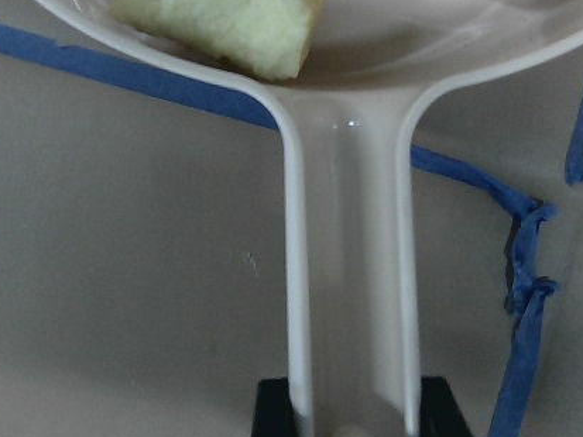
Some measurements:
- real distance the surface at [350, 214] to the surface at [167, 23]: 8 centimetres.
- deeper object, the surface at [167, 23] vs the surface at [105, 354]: The surface at [105, 354].
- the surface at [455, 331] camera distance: 23 centimetres.
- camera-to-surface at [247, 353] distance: 23 centimetres.
